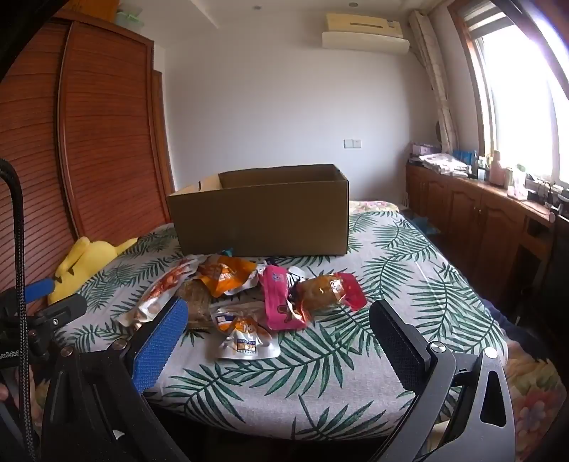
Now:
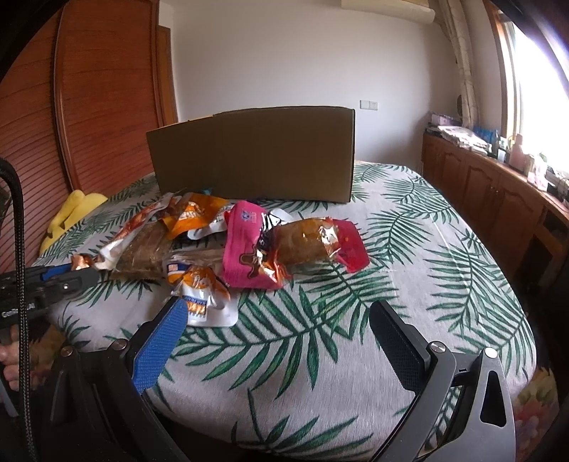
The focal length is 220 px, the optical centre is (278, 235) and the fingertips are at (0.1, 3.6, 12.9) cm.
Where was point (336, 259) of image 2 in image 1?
[343, 302]
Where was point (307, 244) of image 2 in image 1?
[323, 295]
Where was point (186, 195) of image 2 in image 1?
[212, 256]
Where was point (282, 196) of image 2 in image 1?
[292, 253]
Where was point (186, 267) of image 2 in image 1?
[231, 317]
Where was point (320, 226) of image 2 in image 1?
[330, 281]
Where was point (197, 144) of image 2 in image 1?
[217, 211]
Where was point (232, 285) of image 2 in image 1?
[274, 328]
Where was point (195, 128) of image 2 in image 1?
[215, 197]
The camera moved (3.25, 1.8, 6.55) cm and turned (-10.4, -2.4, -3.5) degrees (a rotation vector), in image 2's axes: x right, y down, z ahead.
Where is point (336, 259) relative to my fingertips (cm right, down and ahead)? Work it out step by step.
Same point in image 1: (343, 302)
Lens distortion: too large to triangulate
Depth: about 16.8 cm
Right of the camera: about 4.6 cm
Down from the camera: about 1.9 cm
From the fingertips = (right, down, depth) - fingertips = (4.6, 1.9, 16.8) - (0.1, 3.6, 12.9) = (4.5, -1.7, 3.9) cm
Between the fingers? no
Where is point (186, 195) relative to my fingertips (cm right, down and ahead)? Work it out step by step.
Same point in image 1: (212, 256)
Lens distortion: too large to triangulate
Depth: about 25.6 cm
Right of the camera: about -11.5 cm
Down from the camera: about -5.0 cm
From the fingertips = (right, down, depth) - fingertips = (-11.5, -5.0, 25.6) - (0.1, 3.6, 12.9) = (-11.6, -8.6, 12.7) cm
Between the fingers? no
